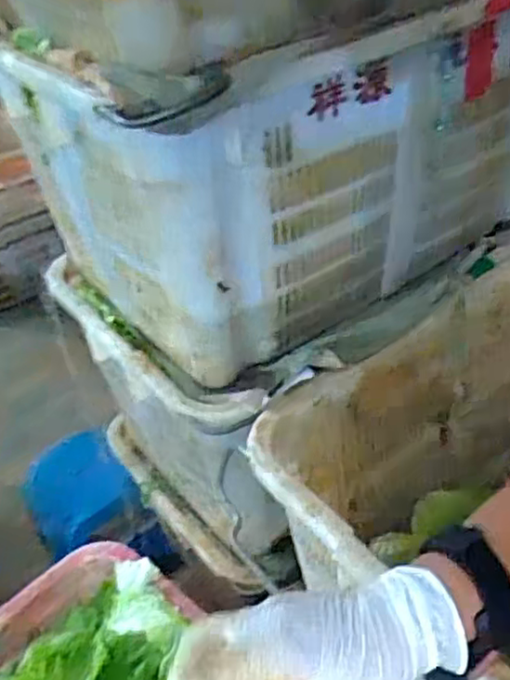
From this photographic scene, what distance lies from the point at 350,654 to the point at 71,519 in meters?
1.206

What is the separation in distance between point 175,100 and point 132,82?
0.109 feet

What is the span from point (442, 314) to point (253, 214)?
303 mm

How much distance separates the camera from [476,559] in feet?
1.157

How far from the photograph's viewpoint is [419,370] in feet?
2.664

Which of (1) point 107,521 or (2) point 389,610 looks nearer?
(2) point 389,610

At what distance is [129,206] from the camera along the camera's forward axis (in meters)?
0.651

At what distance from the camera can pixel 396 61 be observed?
64.0 cm

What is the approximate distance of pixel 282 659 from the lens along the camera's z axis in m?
0.326

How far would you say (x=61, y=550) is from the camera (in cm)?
144.0

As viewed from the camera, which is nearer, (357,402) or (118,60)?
(118,60)

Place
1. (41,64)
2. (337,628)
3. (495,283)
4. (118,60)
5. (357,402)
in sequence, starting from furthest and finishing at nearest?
(495,283) → (357,402) → (41,64) → (118,60) → (337,628)

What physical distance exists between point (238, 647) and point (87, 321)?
0.640 metres

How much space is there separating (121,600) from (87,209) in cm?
54.2

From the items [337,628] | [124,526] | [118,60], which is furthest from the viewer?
[124,526]

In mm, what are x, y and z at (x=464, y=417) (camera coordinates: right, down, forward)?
(304, 112, 944)

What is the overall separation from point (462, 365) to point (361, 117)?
14.93 inches

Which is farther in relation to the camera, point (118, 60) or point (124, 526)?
point (124, 526)

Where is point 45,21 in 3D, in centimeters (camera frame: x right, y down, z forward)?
(-18.6, -28.3, 61.3)

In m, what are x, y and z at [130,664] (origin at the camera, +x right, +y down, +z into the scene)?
(-0.159, 0.418, 0.861)

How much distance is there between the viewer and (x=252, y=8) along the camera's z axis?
581mm

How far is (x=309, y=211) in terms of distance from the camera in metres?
0.684

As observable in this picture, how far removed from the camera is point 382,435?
82.1 cm
